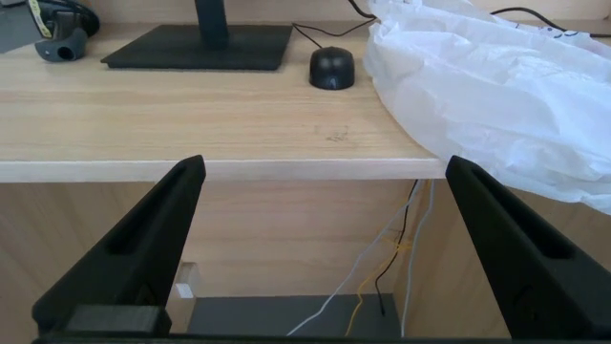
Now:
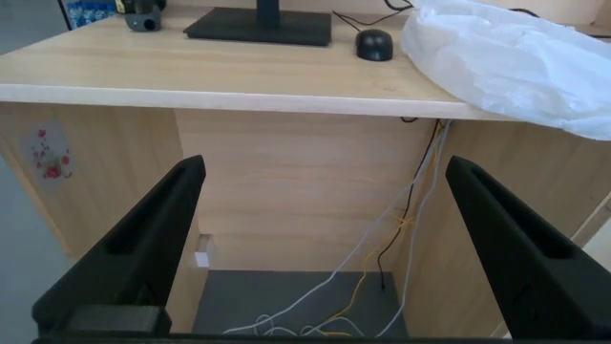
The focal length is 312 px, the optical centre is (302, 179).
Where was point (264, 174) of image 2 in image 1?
[244, 199]
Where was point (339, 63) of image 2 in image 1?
[287, 96]
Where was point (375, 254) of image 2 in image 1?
[372, 277]
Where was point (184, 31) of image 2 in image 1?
[103, 60]
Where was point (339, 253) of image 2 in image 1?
[333, 277]
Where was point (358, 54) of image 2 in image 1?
[311, 82]
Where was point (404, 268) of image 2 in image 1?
[404, 292]
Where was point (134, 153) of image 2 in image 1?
[81, 194]
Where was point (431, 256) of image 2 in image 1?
[431, 284]
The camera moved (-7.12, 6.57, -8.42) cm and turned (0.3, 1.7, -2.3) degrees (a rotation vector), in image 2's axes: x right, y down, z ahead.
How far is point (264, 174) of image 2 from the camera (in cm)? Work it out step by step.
Same point in image 1: (244, 199)
Lens distortion: small
With the camera's turn undone = (244, 199) rotated by (-0.3, -1.7, 2.3) degrees = (234, 198)
Disparity in x = 234 − 264 = -30 px
Pixels from centre = 234 − 302 = -68 px
Depth = (focal length × move right − pixels from centre × move ahead) / disparity = (312 × (-7.12) − (-68) × (-8.42)) / (-30) = (-2221.44 − 572.56) / (-30) = -2794 / (-30) = 93.1 cm
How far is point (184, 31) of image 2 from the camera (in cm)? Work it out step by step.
Same point in image 1: (103, 60)
Lens distortion: small
With the camera's turn undone = (103, 60) rotated by (-0.3, -1.7, 2.3) degrees = (95, 51)
Disparity in x = 95 − 184 = -89 px
Pixels from centre = 95 − 302 = -207 px
Depth = (focal length × move right − pixels from centre × move ahead) / disparity = (312 × (-7.12) − (-207) × (-8.42)) / (-89) = (-2221.44 − 1742.94) / (-89) = -3964.38 / (-89) = 44.5 cm
